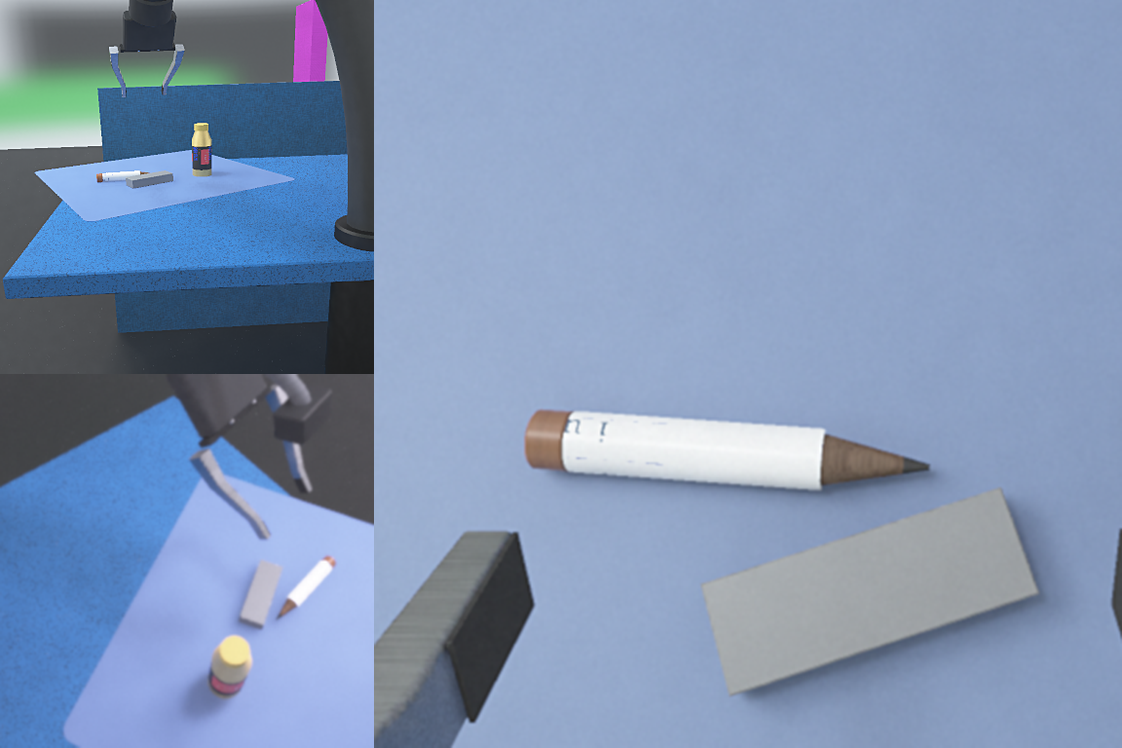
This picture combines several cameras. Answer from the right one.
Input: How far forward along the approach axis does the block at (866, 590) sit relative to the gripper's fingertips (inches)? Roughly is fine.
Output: 5
